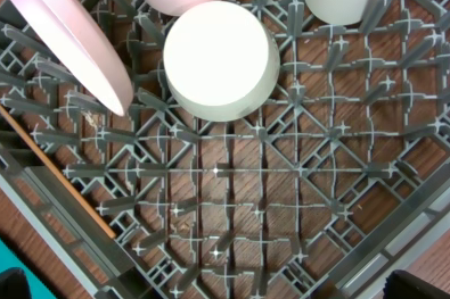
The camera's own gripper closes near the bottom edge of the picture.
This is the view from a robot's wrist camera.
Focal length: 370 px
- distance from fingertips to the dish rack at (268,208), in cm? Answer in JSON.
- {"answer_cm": 32.7}
